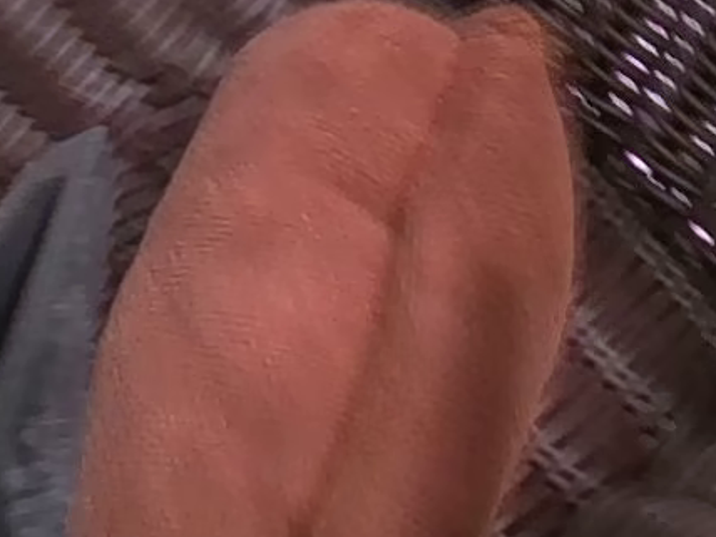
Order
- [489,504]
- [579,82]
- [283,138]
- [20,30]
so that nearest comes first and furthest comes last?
[489,504] → [283,138] → [20,30] → [579,82]

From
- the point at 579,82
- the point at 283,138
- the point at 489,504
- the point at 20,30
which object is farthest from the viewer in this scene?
the point at 579,82

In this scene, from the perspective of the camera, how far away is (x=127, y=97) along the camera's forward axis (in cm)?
24.3

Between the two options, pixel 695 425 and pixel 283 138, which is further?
pixel 695 425

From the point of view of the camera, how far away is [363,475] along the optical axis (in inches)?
5.78

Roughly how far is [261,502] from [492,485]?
32 mm

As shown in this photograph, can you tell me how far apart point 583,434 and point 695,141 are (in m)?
0.065

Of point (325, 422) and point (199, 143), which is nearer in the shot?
point (325, 422)

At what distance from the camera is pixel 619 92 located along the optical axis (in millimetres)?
225

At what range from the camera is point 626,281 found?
23.7 cm

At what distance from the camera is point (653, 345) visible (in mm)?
233

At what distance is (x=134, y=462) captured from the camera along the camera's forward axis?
0.521ft

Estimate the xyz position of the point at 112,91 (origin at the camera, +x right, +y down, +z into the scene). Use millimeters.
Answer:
(-55, -40, 239)

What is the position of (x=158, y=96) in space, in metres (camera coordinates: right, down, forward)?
(-0.046, -0.040, 0.248)

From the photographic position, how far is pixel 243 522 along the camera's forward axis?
0.148m

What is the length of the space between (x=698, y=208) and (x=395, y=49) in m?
0.082

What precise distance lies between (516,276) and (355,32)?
0.183 ft

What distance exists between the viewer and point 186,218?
183mm

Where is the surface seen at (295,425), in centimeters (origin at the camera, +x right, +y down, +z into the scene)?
(-0.9, 2.2, 15.3)

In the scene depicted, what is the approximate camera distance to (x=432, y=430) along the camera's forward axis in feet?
0.493

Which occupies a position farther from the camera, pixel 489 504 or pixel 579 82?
pixel 579 82

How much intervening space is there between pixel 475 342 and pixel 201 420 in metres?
0.041
